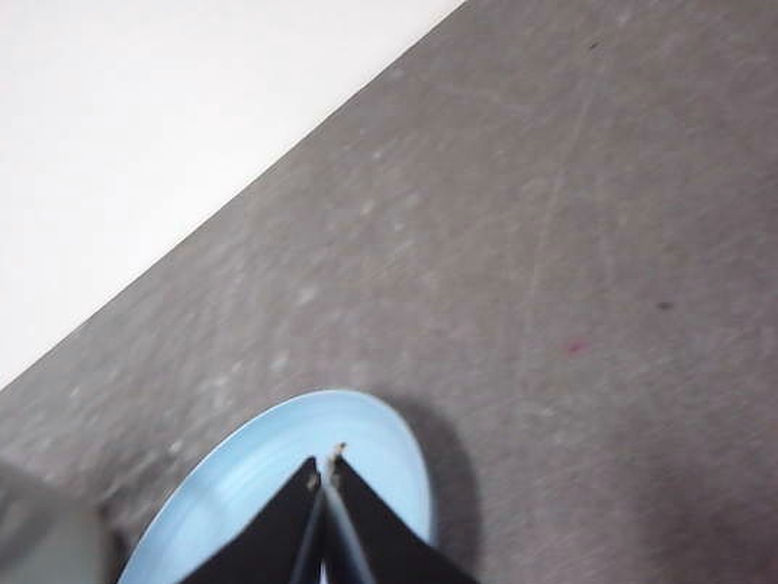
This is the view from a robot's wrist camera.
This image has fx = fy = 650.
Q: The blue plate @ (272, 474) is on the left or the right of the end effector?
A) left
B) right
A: A) left
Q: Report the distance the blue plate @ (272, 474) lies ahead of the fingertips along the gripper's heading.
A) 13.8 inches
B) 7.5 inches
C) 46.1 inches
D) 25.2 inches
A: B) 7.5 inches
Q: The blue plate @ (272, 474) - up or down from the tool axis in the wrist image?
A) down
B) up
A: A) down
